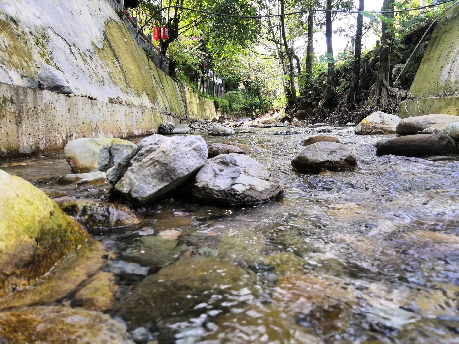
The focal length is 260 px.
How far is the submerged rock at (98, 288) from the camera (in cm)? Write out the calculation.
Edge pixels: (76, 292), (118, 292)
Actual size ~ 17.3 cm
Apparent size = 118 - 76 = 42 px
Depth = focal length * actual size / apparent size = 260 * 17.3 / 42 = 107.1 cm
